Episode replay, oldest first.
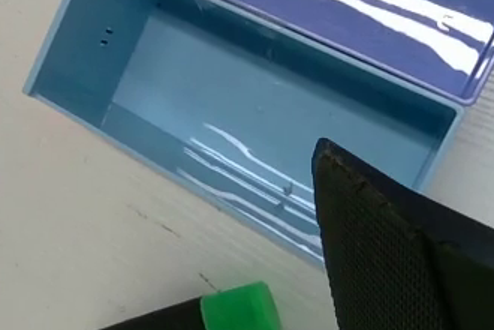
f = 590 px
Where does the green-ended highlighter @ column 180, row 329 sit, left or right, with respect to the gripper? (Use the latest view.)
Right.
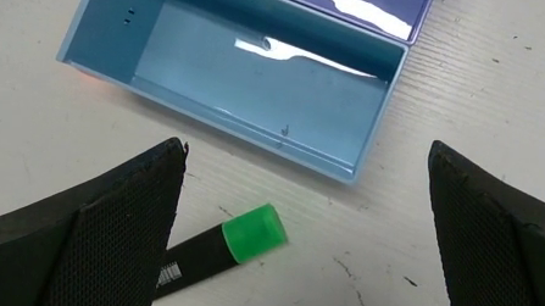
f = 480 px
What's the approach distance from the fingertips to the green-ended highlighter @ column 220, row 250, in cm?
2.9 cm.
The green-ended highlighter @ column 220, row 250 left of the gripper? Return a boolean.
True
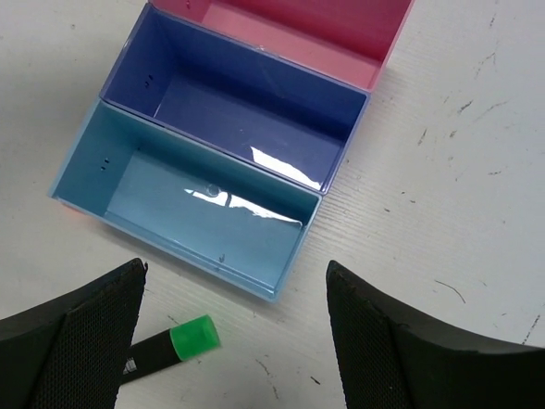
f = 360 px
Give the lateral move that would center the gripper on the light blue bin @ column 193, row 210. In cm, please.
4.1 cm left.
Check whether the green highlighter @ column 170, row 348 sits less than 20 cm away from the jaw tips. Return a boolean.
True
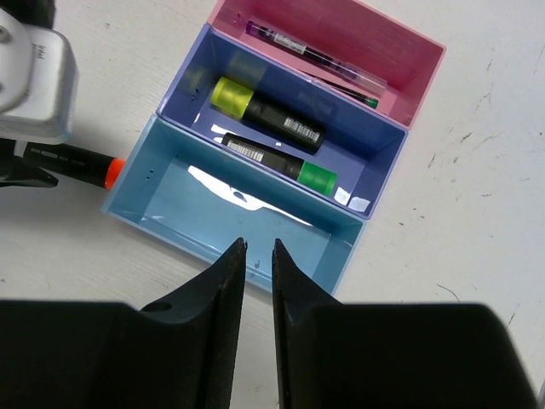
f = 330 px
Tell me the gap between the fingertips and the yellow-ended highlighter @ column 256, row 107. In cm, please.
17.5 cm.
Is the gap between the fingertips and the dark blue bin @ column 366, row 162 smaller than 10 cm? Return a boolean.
False
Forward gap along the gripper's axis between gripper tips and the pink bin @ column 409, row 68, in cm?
19.5 cm.
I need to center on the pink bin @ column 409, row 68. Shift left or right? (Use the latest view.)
Right.
